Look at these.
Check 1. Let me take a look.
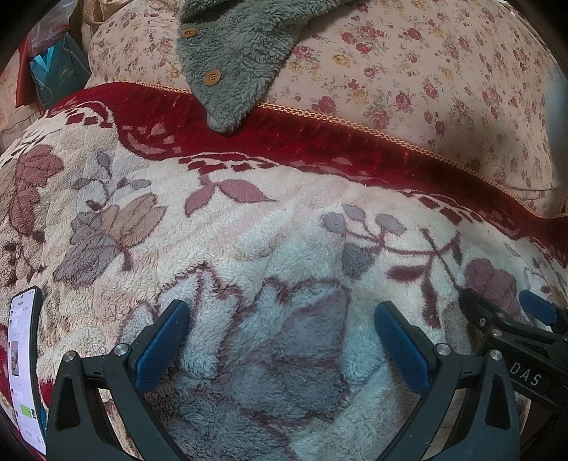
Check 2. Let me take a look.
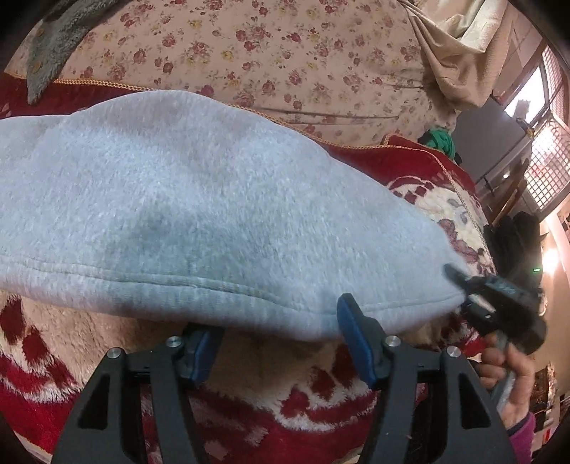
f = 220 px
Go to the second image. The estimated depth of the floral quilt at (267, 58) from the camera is 31 cm.
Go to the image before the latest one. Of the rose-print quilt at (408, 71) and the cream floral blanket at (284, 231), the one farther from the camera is the rose-print quilt.
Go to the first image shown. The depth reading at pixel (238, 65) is 22 cm.
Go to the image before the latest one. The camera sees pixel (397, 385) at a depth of 8 cm.
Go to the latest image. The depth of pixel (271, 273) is 12 cm.
